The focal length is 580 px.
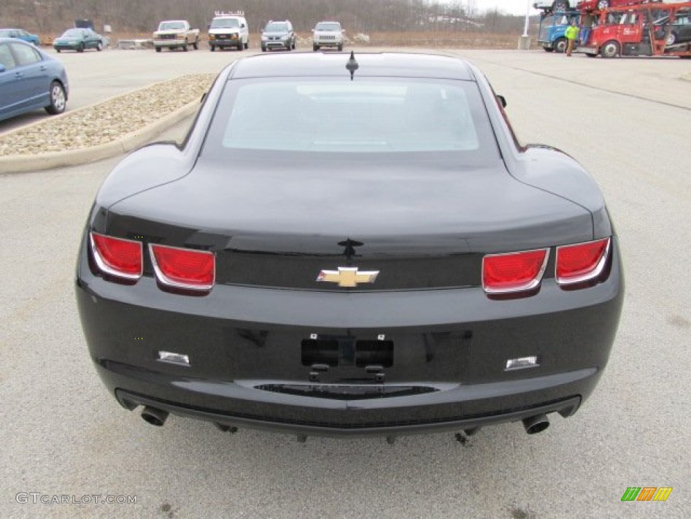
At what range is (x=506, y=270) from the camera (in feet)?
6.32

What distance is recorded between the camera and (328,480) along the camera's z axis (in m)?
2.36

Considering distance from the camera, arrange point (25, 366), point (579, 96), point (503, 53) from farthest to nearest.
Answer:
point (503, 53)
point (579, 96)
point (25, 366)

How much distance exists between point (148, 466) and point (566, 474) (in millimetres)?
1732

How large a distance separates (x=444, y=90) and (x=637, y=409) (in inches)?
71.6

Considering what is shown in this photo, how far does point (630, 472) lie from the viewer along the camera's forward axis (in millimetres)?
2393

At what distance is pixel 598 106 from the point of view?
13.4m

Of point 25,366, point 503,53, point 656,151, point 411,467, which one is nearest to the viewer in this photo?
point 411,467

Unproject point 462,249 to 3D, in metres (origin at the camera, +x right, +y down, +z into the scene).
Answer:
(0.38, -0.03, 1.88)

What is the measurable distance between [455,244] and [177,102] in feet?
37.6

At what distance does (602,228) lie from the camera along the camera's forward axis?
2.07m

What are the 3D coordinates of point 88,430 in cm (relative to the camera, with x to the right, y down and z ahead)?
(-117, 77, 265)

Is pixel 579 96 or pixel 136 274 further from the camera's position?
pixel 579 96

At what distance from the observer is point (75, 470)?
241cm

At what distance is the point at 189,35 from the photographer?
3953 cm

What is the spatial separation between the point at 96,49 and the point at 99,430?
4586 centimetres

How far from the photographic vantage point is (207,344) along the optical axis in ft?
6.45

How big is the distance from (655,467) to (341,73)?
232 centimetres

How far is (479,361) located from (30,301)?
10.5ft

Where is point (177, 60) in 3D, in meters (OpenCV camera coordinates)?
(-8.22, -9.71, 28.45)

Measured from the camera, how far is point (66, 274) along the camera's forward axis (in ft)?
14.2

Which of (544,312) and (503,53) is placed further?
(503,53)
